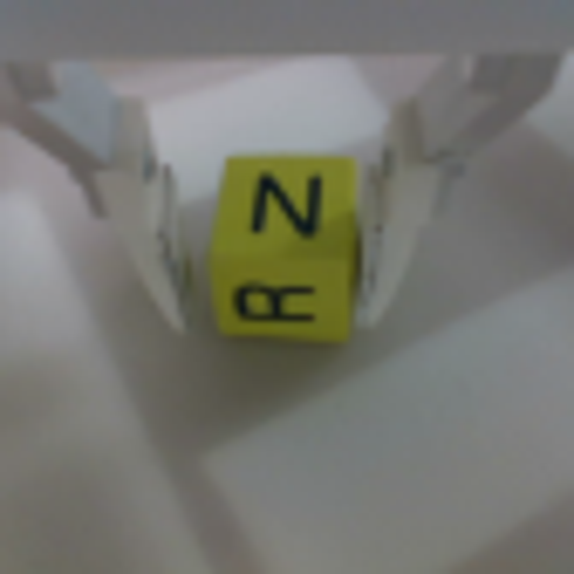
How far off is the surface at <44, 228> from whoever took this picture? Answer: 21.7 cm.
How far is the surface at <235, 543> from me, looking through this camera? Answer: 15.7 cm.
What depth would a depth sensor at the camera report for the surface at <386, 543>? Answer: 15.7 cm.
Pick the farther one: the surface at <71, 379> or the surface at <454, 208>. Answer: The surface at <454, 208>.
